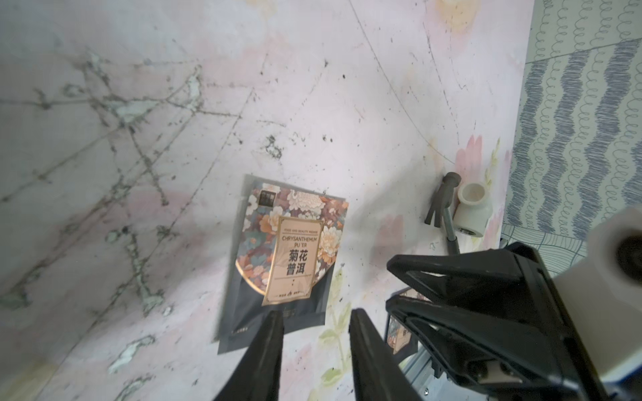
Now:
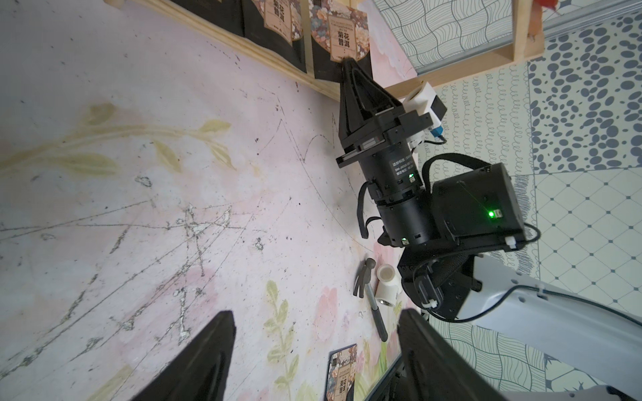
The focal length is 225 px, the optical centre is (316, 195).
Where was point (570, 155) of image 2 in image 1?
out of view
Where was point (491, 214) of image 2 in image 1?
moved
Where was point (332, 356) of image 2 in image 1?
[395, 298]
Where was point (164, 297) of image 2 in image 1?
[86, 246]
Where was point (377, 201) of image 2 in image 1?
moved
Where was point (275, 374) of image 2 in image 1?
[319, 328]
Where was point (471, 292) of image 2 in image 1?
moved
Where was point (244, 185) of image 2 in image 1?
[225, 22]
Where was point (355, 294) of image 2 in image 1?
[428, 222]
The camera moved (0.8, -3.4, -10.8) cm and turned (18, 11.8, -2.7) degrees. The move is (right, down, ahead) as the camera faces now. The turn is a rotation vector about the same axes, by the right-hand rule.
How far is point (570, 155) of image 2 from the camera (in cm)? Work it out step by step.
Match in image 1: out of view, so can't triangulate
Estimated depth ≈ 53.2 cm
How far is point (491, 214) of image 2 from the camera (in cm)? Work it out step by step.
Match in image 1: it moved, so can't triangulate
Estimated depth ≈ 19.4 cm
